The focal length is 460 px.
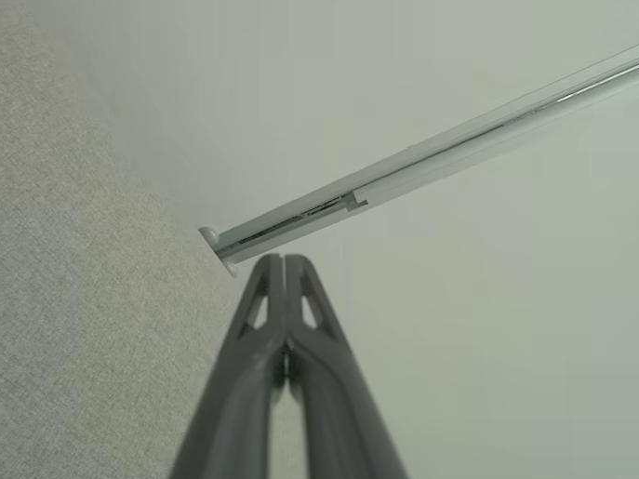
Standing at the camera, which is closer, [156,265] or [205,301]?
[156,265]

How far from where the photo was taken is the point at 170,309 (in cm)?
33.3

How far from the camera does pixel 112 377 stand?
249 millimetres

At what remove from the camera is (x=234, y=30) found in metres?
0.642

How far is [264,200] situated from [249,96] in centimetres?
17.5

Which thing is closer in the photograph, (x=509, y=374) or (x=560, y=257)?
(x=560, y=257)

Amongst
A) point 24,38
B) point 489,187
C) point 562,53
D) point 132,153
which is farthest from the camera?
point 489,187

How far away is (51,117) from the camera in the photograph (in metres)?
0.302

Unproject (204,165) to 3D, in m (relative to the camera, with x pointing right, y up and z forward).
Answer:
(-0.190, 0.122, 0.741)

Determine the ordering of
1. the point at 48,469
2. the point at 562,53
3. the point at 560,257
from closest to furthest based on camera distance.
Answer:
the point at 48,469 < the point at 562,53 < the point at 560,257

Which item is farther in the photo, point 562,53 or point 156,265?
point 562,53

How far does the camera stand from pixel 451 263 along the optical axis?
818 millimetres

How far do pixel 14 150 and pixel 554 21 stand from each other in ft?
2.249

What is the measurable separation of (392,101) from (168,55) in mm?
340

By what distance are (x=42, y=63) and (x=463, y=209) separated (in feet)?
2.081

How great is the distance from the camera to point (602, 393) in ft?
3.161

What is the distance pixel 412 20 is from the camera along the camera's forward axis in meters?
0.641

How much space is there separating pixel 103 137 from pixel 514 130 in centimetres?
59.4

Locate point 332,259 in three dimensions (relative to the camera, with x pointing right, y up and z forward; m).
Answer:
(0.022, -0.036, 0.814)

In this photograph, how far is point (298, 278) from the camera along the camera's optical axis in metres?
0.097

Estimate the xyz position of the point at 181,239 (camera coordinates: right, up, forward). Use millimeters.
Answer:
(-127, 0, 415)

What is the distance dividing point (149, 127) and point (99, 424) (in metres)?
0.575

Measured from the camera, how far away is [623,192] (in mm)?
752
